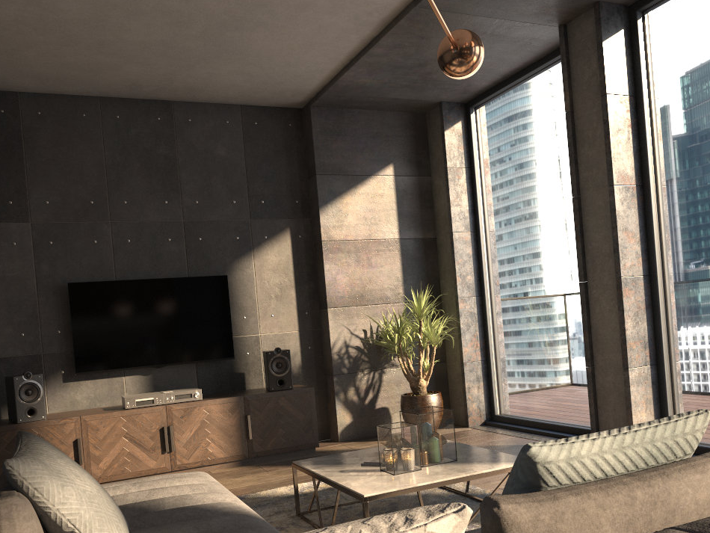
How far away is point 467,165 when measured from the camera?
6276mm

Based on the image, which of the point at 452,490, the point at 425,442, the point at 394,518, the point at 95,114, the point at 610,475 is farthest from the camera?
the point at 95,114

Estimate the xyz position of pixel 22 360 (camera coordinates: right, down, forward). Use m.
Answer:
(-2.56, 0.72, 4.99)

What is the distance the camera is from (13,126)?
17.0 ft

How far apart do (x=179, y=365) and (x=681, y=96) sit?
4.17 m

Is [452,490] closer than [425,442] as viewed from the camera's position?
No

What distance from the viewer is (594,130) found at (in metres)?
4.59

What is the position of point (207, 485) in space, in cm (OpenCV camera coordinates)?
(-68, 101, 295)

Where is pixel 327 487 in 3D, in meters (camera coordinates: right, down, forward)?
(-0.17, 1.40, 4.07)

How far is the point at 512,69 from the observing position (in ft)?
18.3

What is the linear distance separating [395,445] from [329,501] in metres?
0.92

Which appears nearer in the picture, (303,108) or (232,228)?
(232,228)

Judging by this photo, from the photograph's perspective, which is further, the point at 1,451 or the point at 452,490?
the point at 1,451

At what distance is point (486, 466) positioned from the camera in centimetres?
305

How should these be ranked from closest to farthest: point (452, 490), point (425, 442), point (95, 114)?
point (425, 442) < point (452, 490) < point (95, 114)

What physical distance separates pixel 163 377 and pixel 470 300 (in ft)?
9.27

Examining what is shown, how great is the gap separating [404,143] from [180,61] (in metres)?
2.29

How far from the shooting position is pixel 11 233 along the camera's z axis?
16.7 feet

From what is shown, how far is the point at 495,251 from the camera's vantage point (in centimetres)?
604

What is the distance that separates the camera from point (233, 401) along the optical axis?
511 cm

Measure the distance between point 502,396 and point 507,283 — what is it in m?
1.04

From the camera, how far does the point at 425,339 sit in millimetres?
5875

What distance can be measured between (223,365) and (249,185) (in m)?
1.61
